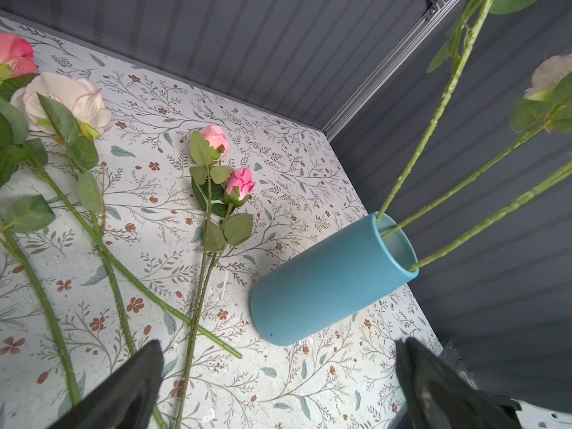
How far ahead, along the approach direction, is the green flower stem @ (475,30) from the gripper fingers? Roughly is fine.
14 cm.

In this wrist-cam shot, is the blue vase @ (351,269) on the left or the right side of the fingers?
Right.

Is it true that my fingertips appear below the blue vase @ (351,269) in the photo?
Yes.

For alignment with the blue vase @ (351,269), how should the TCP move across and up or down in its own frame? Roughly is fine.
Right by 7 cm / down by 6 cm.

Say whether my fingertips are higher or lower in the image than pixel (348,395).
Higher.

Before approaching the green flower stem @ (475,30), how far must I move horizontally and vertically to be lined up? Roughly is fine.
Right by 13 cm / up by 12 cm.

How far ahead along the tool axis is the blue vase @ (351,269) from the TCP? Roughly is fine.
13 cm.

